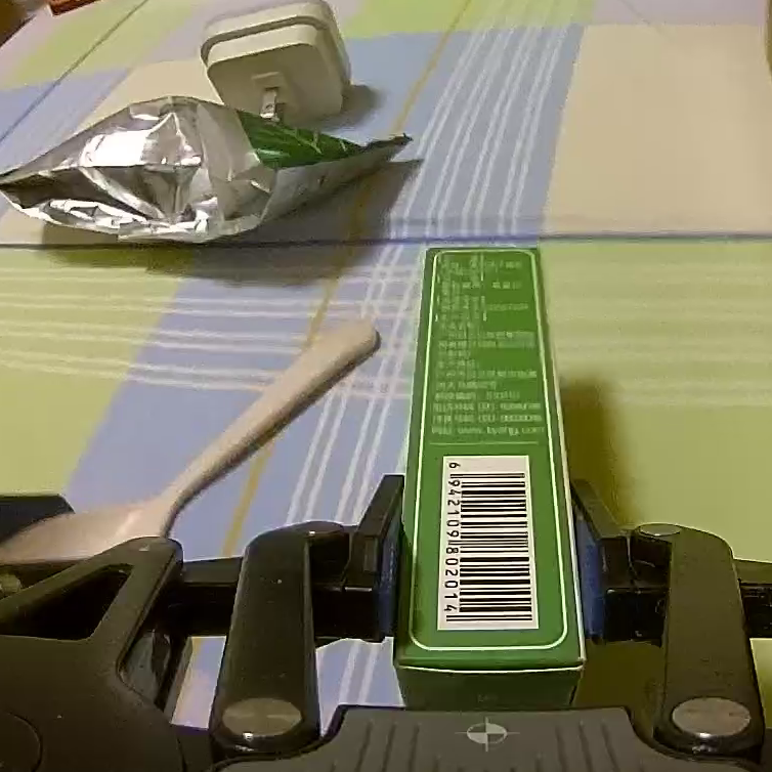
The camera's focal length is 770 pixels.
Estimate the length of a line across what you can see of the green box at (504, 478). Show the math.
Actual size ≈ 2.5 cm
Endpoints: (406, 478), (567, 478)
Size in pixels = 567 − 406 = 161 px
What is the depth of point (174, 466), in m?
0.23
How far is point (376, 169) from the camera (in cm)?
31.9
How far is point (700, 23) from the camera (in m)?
0.38
